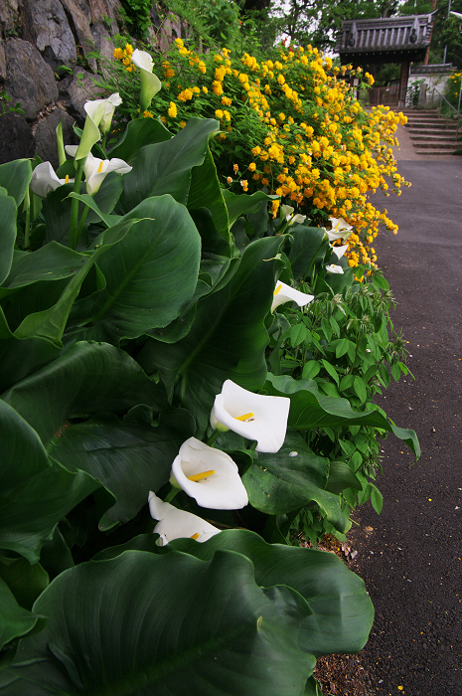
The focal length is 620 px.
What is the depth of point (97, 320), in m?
1.259
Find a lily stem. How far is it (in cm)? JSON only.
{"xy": [76, 207], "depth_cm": 136.4}
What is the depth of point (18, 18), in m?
2.592
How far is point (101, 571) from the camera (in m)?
1.025
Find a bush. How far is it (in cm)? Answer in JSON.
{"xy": [281, 131], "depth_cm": 295.8}
